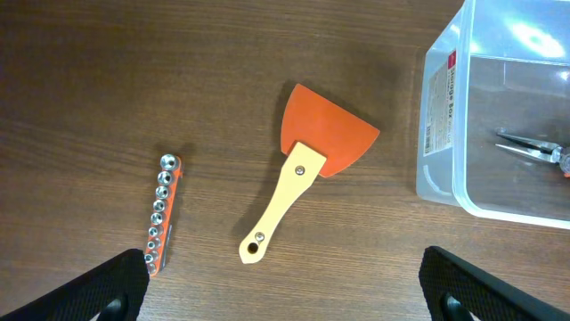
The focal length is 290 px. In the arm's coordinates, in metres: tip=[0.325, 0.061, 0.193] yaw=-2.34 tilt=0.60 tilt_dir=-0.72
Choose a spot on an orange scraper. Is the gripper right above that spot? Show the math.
Orange scraper: pixel (327, 137)
Spot straight below the gripper: (291, 223)
Offset right in the picture ≈ 0.036 m
Offset up in the picture ≈ 0.085 m
Picture right, in the arm's axes = (cos(yaw), sin(yaw)) = (cos(-2.34), sin(-2.34)) = (-0.696, -0.718)
Picture up, in the arm's axes = (-sin(yaw), cos(yaw)) = (0.718, -0.696)
Move = offset right × picture right + offset up × picture up = 0.036 × (-0.696, -0.718) + 0.085 × (0.718, -0.696) = (0.036, -0.085) m
Goal = tip + move = (0.325, 0.061) + (0.036, -0.085) = (0.361, -0.024) m
Length of the move = √(0.036² + (-0.085)²) = 0.092 m
Lined up (within 0.02 m)? 0.092 ≥ 0.02, so no
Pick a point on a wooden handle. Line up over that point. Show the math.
Wooden handle: pixel (304, 164)
Spot straight below the gripper: (291, 223)
Offset right in the picture ≈ 0.013 m
Offset up in the picture ≈ 0.057 m
Picture right, in the arm's axes = (cos(yaw), sin(yaw)) = (cos(-2.34), sin(-2.34)) = (-0.696, -0.718)
Picture up, in the arm's axes = (-sin(yaw), cos(yaw)) = (0.718, -0.696)
Move = offset right × picture right + offset up × picture up = 0.013 × (-0.696, -0.718) + 0.057 × (0.718, -0.696) = (0.032, -0.049) m
Goal = tip + move = (0.325, 0.061) + (0.032, -0.049) = (0.357, 0.012) m
Length of the move = √(0.032² + (-0.049)²) = 0.059 m
Lined up already (within 0.02 m)? 0.059 ≥ 0.02, so no
